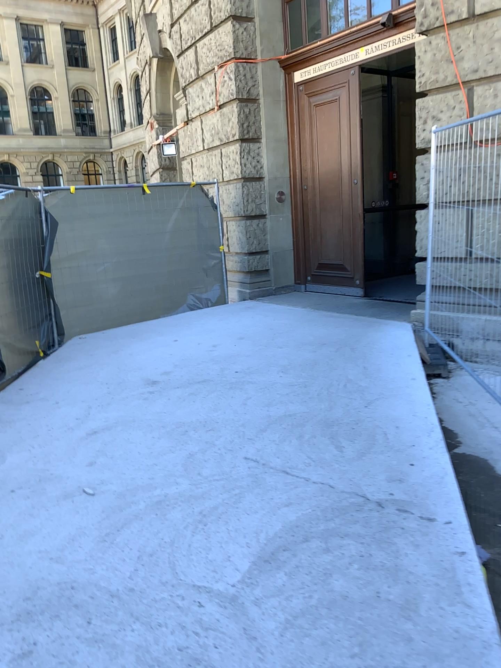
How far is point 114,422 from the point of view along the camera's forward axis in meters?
3.86

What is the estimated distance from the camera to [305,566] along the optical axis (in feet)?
7.46

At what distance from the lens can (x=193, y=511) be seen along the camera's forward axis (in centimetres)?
272

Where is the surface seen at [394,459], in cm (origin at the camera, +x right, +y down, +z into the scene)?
(78, 70, 306)

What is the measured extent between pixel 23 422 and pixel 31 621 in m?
2.16

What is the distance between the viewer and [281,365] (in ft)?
15.7

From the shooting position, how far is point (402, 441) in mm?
3260

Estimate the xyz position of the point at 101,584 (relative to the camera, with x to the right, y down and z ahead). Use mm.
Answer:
(-603, 1017, 2250)

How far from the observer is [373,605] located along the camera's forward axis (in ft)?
6.70

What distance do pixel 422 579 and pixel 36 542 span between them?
1.70 meters

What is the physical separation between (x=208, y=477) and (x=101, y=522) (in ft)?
1.99

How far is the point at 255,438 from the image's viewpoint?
345 cm

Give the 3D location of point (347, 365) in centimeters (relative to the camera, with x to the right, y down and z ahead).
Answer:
(79, 28, 462)

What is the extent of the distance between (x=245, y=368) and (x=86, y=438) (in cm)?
160

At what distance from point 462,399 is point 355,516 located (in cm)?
210

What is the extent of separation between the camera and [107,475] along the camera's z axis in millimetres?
3141

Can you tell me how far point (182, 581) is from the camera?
7.33ft

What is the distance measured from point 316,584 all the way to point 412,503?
0.72 m
